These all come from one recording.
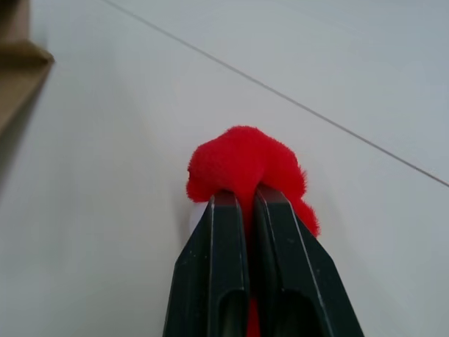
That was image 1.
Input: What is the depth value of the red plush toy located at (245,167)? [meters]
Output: ~0.088m
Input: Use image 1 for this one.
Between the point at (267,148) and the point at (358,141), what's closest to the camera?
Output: the point at (267,148)
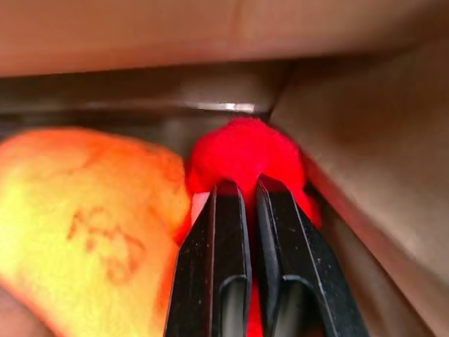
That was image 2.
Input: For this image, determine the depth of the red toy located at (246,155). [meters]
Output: ~0.097m
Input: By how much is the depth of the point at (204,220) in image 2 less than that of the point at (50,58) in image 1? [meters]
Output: 0.146m
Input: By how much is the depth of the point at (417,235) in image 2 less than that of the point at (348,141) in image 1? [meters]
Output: 0.117m
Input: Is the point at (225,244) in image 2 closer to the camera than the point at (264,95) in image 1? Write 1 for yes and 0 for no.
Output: 1
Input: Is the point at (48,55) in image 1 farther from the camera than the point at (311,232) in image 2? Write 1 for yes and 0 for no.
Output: 1
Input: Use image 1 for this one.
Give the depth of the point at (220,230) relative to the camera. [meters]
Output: ~0.066m
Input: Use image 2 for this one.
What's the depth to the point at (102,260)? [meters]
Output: ~0.086m
